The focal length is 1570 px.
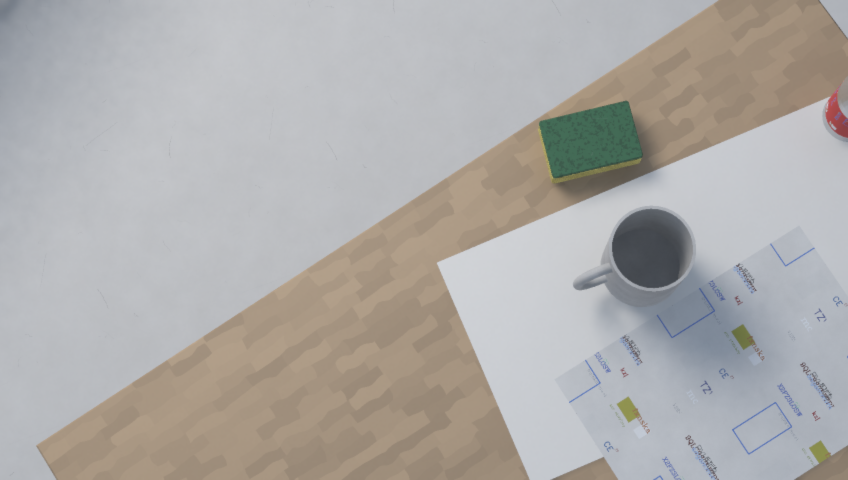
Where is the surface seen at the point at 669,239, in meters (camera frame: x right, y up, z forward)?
(0.250, 0.001, 1.595)

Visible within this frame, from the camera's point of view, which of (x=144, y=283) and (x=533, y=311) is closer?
(x=533, y=311)

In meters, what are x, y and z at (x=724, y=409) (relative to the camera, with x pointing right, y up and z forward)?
(0.302, -0.170, 1.574)

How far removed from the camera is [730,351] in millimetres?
1584

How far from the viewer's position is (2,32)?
2380mm

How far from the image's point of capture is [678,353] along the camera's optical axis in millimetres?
1586

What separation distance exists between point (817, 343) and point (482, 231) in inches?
14.05

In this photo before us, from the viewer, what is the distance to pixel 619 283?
1521 millimetres

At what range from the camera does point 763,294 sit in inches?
62.74

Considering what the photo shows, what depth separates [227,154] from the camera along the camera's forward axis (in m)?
2.33

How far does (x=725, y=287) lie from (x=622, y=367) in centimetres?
13.4

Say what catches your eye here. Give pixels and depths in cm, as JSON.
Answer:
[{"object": "mug", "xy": [644, 257], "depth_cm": 160.1}]

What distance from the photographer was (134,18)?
2376 millimetres

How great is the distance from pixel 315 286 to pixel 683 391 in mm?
389

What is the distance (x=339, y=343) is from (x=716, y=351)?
1.255ft

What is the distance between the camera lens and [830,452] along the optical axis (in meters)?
1.56

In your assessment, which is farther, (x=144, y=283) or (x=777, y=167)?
(x=144, y=283)
